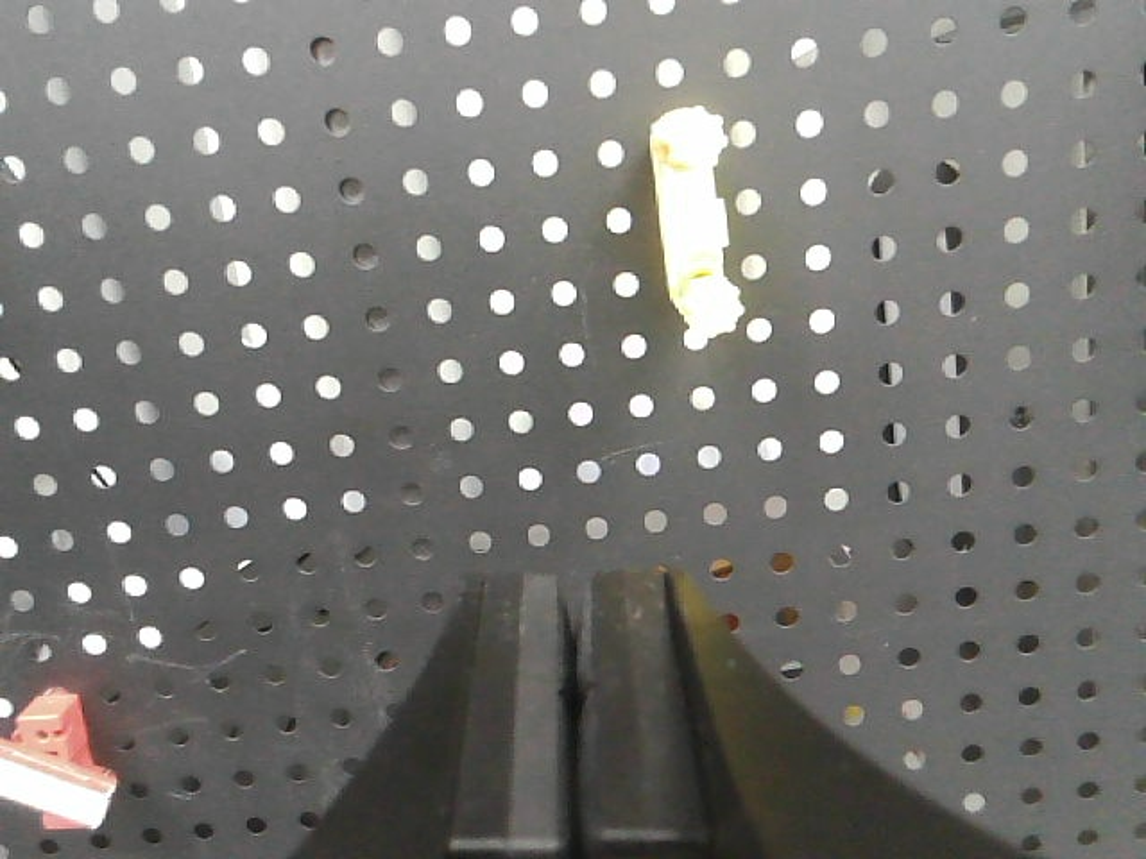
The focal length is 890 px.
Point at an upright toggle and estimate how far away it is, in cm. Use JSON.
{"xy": [690, 222], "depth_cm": 20.1}
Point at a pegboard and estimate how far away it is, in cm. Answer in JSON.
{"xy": [269, 358], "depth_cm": 22.7}
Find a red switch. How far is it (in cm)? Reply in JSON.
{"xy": [54, 759], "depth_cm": 24.1}
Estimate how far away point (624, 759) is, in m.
0.080
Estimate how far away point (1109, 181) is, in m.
0.215
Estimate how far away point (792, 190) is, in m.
0.216
